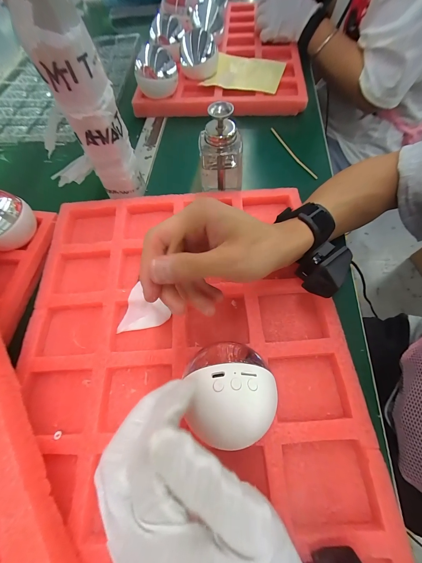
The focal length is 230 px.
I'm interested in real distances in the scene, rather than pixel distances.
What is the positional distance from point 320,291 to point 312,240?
5.0 cm

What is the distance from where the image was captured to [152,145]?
418mm

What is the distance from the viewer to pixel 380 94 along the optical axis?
460 millimetres

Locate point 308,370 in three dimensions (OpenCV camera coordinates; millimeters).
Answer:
(98, 89, 228)

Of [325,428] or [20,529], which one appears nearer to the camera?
[20,529]

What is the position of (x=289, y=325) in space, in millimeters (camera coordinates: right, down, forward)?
(85, 48, 250)

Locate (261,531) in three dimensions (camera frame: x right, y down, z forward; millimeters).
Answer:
(24, 119, 109)

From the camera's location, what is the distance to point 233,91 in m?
0.44

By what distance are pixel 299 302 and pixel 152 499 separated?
215 mm

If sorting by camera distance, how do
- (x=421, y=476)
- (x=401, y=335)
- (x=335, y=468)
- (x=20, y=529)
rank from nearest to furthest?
(x=20, y=529), (x=335, y=468), (x=421, y=476), (x=401, y=335)

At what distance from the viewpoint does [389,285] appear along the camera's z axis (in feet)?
3.49

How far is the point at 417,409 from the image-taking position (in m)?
0.32

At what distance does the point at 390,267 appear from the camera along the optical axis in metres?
1.13

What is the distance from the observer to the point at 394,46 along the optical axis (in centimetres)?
40.9

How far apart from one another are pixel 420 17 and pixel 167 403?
0.67 m

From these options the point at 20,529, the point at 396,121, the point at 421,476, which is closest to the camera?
the point at 20,529

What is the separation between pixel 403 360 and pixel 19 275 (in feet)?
1.85

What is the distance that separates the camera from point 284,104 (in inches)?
16.84

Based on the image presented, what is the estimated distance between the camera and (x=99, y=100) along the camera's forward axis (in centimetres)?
23.4

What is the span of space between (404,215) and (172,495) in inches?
15.19

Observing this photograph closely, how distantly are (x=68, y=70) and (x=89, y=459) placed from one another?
0.34m

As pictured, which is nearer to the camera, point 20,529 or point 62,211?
point 20,529

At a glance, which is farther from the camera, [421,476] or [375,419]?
[421,476]
